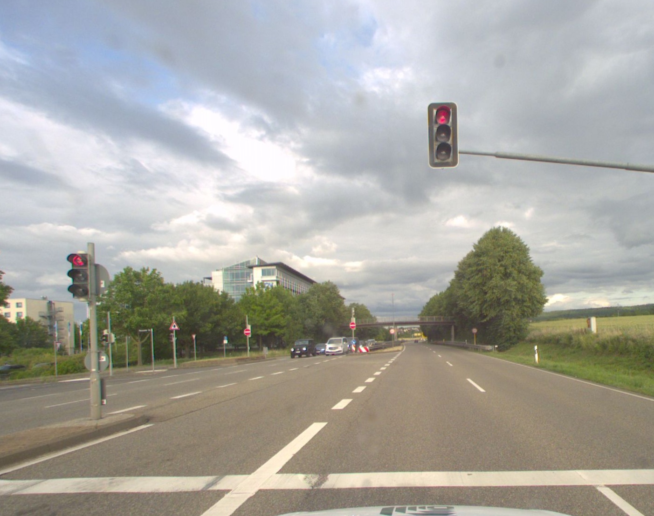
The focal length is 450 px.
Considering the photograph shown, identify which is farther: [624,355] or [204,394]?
[624,355]

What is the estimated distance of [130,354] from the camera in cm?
7348

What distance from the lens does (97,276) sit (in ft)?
31.2

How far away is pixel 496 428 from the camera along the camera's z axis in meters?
6.67

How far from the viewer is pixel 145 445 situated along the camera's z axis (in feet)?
22.9

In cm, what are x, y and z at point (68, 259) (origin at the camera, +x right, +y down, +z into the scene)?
(-445, 12, 914)

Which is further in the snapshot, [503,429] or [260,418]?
[260,418]

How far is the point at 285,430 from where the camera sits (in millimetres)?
7419

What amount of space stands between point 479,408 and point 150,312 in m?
50.0

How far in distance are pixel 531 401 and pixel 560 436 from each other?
373 cm

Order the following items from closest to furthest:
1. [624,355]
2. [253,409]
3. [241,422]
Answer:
[241,422], [253,409], [624,355]

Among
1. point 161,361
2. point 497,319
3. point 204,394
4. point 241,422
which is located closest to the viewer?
point 241,422

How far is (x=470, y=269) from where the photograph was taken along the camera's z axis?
4607 cm

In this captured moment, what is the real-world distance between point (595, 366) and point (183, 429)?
1951 centimetres

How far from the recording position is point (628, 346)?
1947 centimetres

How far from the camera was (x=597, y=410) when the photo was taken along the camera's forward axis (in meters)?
7.84

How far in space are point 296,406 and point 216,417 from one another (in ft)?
5.98

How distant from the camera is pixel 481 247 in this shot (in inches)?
1839

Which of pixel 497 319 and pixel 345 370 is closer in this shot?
pixel 345 370

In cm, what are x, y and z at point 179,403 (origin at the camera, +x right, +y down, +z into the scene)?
(-372, 376, 1220)

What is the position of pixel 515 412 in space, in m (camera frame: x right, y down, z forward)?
(3.75, 2.98, 8.13)

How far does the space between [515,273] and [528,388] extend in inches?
1434

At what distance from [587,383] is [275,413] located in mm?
9652
